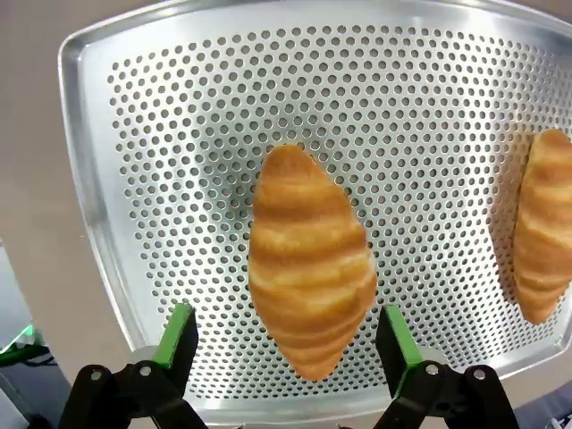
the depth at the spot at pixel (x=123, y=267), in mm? 196 mm
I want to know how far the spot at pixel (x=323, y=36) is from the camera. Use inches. 5.9 in
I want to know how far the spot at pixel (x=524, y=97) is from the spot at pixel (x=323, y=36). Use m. 0.137 m
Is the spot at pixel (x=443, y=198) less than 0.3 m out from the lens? yes
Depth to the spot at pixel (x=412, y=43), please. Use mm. 151 mm
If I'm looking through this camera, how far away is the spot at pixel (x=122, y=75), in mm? 156 mm
